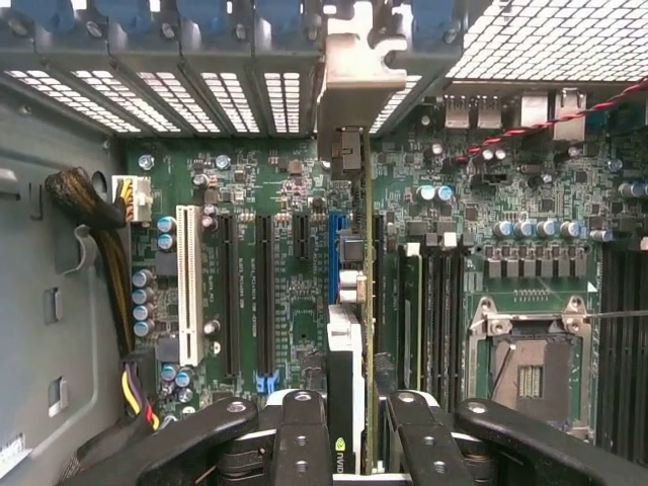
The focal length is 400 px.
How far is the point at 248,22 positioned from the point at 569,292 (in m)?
0.231

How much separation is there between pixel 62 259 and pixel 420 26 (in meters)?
0.168

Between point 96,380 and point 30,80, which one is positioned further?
point 96,380

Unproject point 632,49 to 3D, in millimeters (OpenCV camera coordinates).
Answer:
(125, -81, 160)

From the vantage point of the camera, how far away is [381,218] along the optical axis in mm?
220

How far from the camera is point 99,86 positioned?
139 mm

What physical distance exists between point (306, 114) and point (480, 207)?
0.118 metres

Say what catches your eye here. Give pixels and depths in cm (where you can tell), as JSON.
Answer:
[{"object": "green motherboard", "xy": [263, 253], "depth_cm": 22.0}, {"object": "gpu", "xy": [351, 334]}, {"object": "empty CPU socket", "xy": [527, 370], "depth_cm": 23.9}]

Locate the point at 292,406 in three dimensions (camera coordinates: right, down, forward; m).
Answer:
(-0.008, 0.041, 0.104)

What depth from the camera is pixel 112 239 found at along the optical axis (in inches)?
7.80

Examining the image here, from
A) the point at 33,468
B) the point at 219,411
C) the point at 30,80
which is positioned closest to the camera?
the point at 219,411

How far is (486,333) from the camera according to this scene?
9.16 inches

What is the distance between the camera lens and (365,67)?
114mm

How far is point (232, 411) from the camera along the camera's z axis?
0.322ft

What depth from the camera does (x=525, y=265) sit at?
22.9 centimetres

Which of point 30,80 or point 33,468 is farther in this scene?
point 33,468

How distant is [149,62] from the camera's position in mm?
119

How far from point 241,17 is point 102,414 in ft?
0.653
